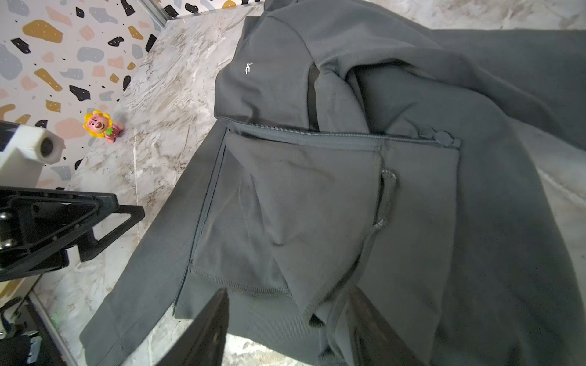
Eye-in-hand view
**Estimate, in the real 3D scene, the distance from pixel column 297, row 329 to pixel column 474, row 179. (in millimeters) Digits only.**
208

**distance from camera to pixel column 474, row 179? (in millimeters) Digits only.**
173

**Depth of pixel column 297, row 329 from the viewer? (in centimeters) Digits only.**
20.7

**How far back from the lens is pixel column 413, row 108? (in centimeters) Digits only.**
20.4

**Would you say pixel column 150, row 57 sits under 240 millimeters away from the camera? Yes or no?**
no

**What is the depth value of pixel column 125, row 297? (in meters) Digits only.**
0.309

